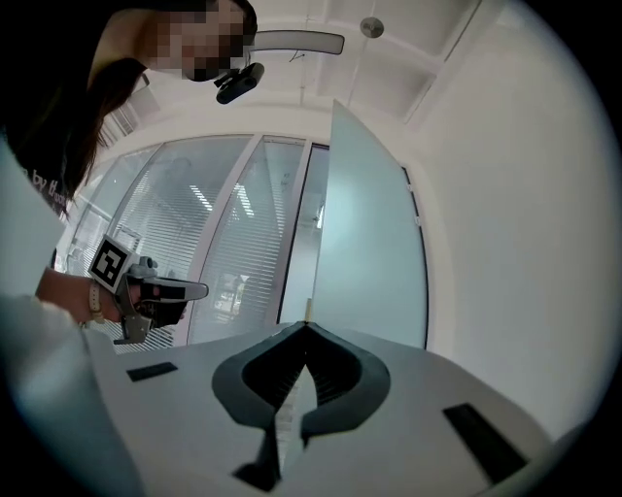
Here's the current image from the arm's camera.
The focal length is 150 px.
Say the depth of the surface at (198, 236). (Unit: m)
0.733 m or so.
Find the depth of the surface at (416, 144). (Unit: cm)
It's roughly 135.3 cm from the lens.
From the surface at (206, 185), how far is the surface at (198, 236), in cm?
Straight line: 39.2 cm.
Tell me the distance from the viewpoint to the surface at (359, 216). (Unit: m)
0.468 m.
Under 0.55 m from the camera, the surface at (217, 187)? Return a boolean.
false
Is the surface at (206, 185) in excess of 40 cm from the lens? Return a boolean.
true
